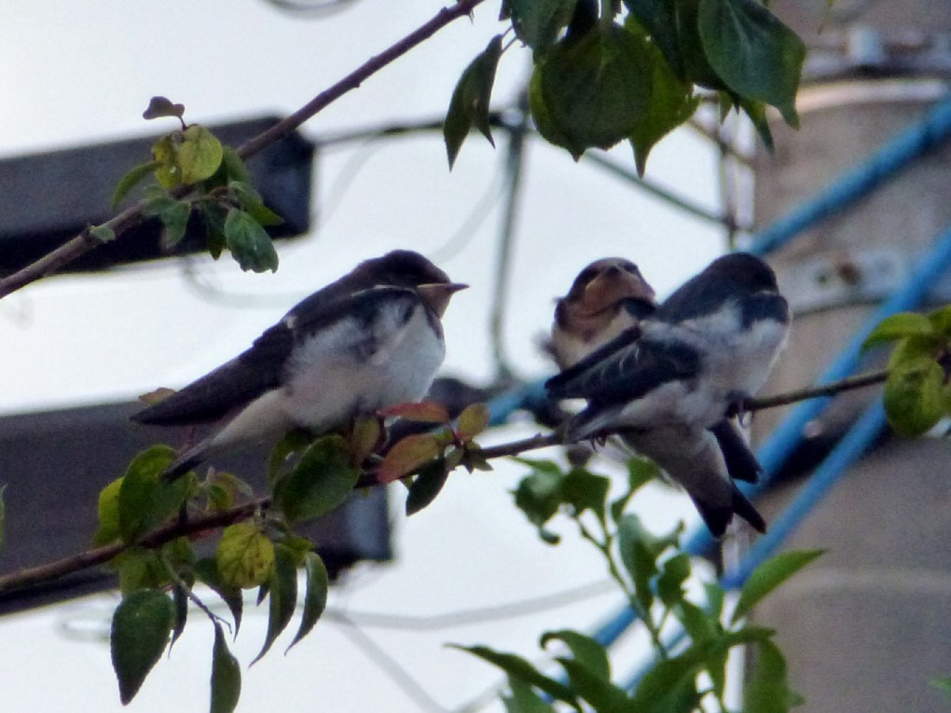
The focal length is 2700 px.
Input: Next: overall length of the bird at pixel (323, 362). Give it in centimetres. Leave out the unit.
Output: 14.0
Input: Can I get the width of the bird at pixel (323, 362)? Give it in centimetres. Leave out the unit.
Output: 4.9
